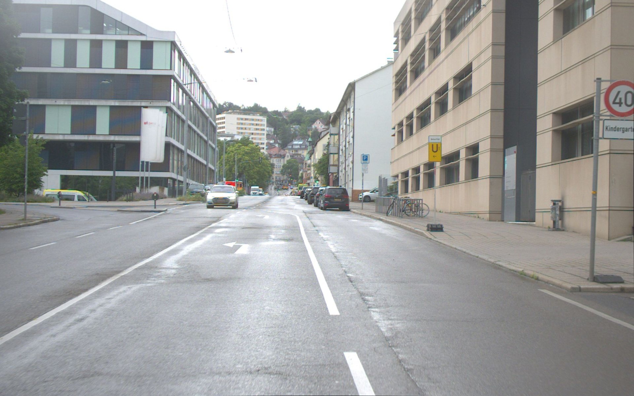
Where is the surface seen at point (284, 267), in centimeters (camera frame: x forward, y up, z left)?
(2019, -131, 55)

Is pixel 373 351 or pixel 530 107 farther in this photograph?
pixel 530 107

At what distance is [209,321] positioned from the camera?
12337mm

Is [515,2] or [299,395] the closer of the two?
[299,395]

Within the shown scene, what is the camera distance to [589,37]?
3599 cm

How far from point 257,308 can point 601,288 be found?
5.98 meters

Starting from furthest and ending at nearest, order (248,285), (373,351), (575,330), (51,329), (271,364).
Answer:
(248,285)
(575,330)
(51,329)
(373,351)
(271,364)

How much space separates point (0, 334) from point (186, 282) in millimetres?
5835

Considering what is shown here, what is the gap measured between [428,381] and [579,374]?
1329 mm

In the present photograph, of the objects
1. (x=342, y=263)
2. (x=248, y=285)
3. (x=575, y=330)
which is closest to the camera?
(x=575, y=330)

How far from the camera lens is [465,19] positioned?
2511 inches

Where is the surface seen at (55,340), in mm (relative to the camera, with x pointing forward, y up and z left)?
(10714, -1374, 2457)

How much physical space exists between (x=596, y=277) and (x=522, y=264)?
10.8 ft

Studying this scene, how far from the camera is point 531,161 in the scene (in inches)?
1853

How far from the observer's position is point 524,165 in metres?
47.6

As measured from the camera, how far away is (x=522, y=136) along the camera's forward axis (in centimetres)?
5328

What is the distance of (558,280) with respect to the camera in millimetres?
18555

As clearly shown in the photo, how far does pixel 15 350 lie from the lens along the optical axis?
1009 centimetres

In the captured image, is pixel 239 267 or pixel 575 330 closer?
pixel 575 330

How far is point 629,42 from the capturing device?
3222 centimetres

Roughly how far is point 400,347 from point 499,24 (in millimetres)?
43268

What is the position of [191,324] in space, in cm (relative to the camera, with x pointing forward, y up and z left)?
(1206, -139, 132)

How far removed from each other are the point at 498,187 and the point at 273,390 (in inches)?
1734
